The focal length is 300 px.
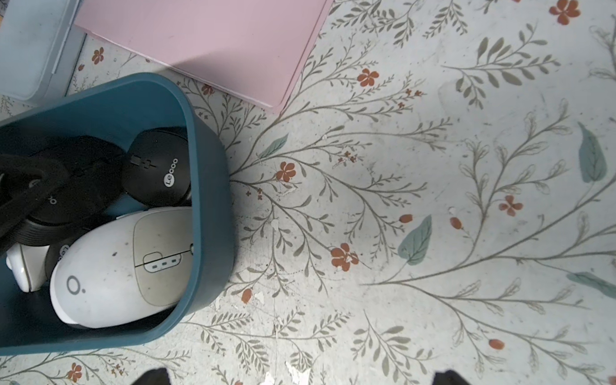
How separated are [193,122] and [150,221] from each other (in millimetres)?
67

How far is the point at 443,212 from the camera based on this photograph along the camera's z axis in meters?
0.203

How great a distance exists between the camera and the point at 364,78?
0.776 ft

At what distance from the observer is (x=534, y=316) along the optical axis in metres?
0.178

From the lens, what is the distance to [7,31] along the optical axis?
1.051ft

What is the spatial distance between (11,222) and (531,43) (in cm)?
34.1

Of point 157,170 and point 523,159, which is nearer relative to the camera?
point 523,159

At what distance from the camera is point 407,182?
21.3 centimetres

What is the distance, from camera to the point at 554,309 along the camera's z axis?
0.177m

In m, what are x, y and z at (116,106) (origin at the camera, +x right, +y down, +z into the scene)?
(-0.145, -0.060, 0.230)

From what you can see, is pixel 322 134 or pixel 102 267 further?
pixel 322 134

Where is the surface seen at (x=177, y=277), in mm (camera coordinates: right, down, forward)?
(-85, 51, 192)

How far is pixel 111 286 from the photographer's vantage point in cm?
18.1

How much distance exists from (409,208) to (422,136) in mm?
48

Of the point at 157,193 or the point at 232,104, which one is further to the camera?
the point at 232,104

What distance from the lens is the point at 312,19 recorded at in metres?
0.256

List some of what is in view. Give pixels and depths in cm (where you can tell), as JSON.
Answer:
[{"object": "white mouse", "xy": [118, 271], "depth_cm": 18.2}, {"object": "black mouse", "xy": [157, 168], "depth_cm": 23.0}, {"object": "box", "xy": [212, 183]}]
